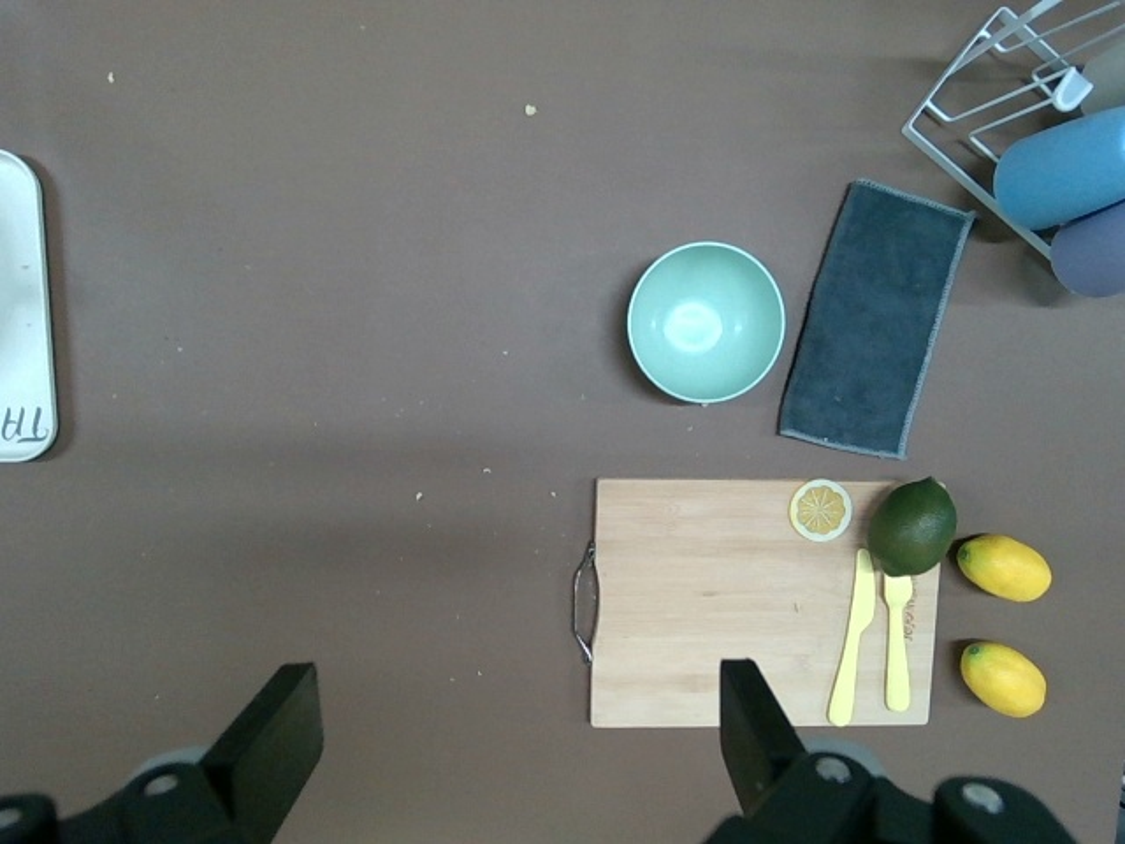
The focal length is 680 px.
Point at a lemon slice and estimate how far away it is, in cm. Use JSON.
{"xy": [818, 509], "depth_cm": 62.6}
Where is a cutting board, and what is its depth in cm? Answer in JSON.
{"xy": [709, 579], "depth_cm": 62.9}
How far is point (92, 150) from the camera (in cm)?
58.3
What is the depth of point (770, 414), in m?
0.630
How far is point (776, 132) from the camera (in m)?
0.608
